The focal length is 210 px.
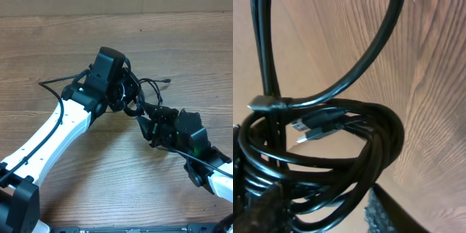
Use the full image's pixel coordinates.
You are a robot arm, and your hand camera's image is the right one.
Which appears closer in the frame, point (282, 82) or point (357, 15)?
point (357, 15)

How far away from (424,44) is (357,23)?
0.108 metres

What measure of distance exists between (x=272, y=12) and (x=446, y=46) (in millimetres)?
422

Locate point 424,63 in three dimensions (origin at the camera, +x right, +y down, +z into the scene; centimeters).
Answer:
(7.8, -5.5, 22.5)

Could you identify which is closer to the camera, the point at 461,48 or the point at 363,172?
the point at 363,172

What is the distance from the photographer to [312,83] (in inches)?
28.61

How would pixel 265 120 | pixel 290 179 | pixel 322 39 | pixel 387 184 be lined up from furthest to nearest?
pixel 387 184 → pixel 322 39 → pixel 265 120 → pixel 290 179

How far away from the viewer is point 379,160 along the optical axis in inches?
4.39

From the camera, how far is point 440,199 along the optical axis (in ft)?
1.691

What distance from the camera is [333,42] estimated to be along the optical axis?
1.255 ft

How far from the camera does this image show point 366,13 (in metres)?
0.245

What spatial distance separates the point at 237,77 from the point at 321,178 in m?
0.517

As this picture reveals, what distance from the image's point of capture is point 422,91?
0.861 feet

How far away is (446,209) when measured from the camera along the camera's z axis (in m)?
0.531

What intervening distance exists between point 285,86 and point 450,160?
50.8 centimetres

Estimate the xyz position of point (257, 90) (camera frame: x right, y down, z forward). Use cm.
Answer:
(-27.0, -7.7, 59.2)

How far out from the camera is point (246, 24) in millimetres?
447
